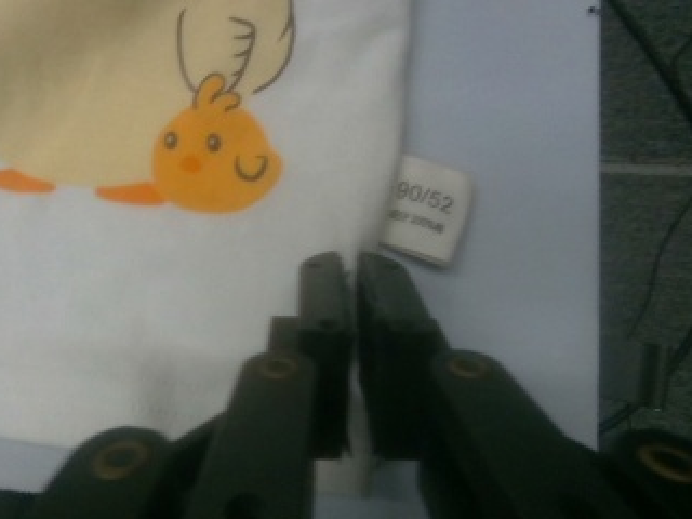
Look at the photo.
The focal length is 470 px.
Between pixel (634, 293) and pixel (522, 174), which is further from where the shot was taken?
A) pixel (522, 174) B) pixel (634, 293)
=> B)
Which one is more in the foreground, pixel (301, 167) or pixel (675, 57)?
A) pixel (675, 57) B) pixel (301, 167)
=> B)
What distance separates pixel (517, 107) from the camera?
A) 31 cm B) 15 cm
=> B)
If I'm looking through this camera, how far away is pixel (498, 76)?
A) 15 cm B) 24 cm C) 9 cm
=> A)
